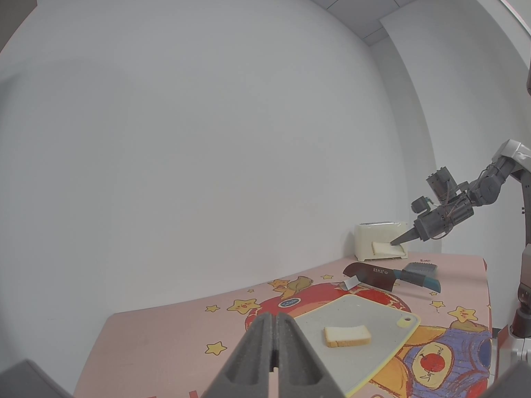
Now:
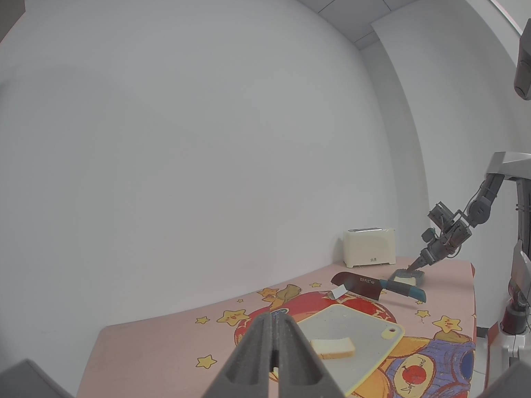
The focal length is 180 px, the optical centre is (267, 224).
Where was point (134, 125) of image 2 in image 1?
[147, 114]
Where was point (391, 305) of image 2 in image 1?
[405, 296]
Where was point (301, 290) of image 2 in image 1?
[313, 281]
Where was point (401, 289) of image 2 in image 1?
[415, 279]
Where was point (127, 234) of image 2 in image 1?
[139, 221]
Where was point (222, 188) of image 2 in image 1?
[234, 177]
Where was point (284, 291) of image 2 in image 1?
[295, 283]
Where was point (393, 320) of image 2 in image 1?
[408, 310]
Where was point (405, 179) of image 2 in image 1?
[417, 175]
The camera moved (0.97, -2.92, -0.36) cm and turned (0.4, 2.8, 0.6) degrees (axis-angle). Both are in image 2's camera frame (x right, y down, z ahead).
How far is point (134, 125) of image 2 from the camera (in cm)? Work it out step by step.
In image 1: (147, 114)
Lens distortion: too large to triangulate
Estimated depth ≈ 39.3 cm
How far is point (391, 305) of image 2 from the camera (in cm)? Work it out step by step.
In image 1: (405, 296)
Lens distortion: too large to triangulate
Estimated depth ≈ 37.3 cm
